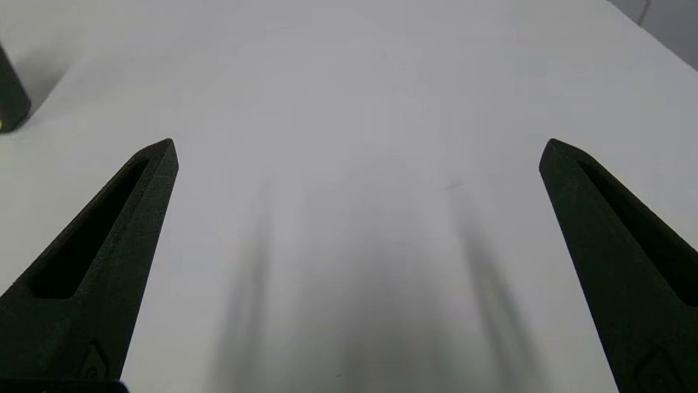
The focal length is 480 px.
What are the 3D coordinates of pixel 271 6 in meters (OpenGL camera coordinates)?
(-0.085, 0.207, -0.505)

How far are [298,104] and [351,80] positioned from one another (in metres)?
0.052

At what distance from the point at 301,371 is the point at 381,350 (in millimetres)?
34

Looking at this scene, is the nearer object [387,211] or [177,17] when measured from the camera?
[387,211]

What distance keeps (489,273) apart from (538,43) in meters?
0.267

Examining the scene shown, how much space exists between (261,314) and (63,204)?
14.9 centimetres

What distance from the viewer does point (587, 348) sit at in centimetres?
20.1

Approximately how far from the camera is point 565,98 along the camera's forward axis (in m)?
0.346

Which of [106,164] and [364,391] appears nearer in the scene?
[364,391]

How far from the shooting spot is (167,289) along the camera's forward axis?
222 mm

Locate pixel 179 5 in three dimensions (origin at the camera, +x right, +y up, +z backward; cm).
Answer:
(-19.5, 21.9, -52.1)

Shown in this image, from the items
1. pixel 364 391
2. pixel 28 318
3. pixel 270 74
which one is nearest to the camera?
pixel 28 318

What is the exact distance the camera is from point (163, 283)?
22.5 centimetres

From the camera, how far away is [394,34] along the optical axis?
0.440 m

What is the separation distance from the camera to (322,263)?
0.770 ft

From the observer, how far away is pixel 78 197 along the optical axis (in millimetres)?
273

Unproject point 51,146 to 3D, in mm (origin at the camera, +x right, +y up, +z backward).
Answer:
(-207, 34, -313)

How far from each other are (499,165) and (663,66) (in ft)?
0.635

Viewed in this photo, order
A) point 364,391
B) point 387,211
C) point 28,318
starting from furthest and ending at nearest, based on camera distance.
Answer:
point 387,211 > point 364,391 > point 28,318

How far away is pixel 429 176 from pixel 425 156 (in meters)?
0.020

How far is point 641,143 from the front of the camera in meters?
0.304

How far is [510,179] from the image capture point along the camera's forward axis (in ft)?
0.917
